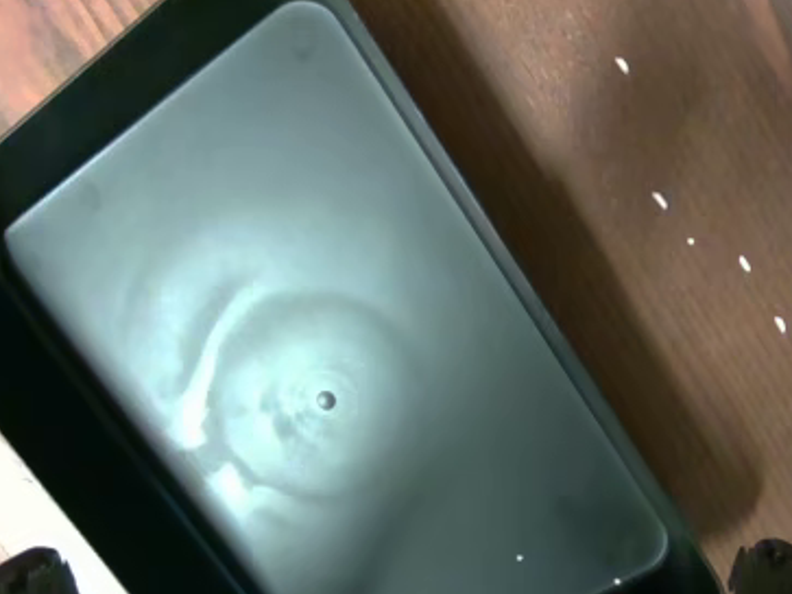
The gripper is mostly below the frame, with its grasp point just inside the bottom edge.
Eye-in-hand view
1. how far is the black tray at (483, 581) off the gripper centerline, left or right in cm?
right 3.5 cm
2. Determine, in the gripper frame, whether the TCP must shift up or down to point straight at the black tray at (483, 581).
down
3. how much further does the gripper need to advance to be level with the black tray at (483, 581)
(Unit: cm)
14.1 cm
